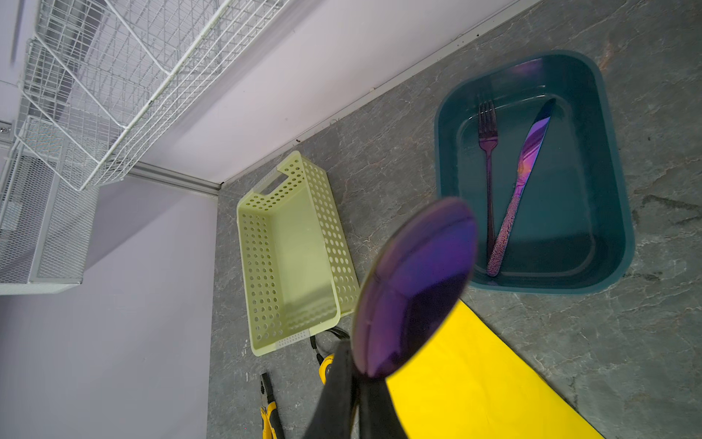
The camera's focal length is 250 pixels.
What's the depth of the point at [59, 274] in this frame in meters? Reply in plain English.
The point at [59, 274] sits about 0.41 m away.
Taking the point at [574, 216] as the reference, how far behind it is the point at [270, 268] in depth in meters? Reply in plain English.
by 0.26 m
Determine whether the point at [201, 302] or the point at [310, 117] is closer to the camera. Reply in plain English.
That would be the point at [310, 117].
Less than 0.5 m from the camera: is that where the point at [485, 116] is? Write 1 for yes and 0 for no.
1
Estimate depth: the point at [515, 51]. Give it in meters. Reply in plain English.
I'd say 0.35 m.
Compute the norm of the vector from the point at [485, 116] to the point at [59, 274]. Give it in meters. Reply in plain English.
Around 0.70 m, point to point.
